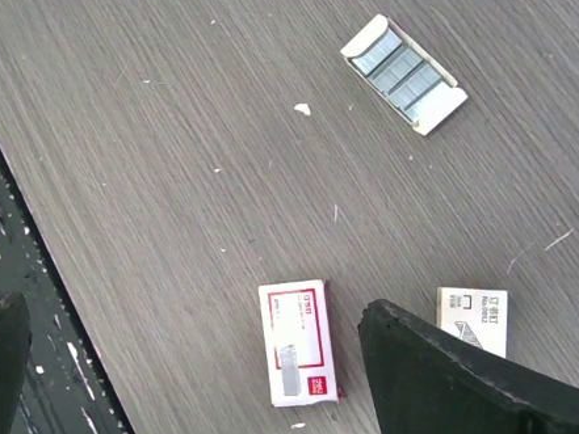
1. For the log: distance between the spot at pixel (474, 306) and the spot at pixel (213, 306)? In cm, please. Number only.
14.5
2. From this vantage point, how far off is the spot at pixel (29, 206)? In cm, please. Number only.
37.1
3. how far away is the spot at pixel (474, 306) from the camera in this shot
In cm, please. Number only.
30.1
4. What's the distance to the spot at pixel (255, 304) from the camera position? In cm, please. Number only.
33.8
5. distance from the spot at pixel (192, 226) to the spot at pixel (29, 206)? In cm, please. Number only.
12.1
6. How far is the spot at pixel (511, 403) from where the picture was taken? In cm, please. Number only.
8.3
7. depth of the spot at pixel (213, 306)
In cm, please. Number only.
34.2
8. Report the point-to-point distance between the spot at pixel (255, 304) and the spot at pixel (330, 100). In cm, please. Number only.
12.8
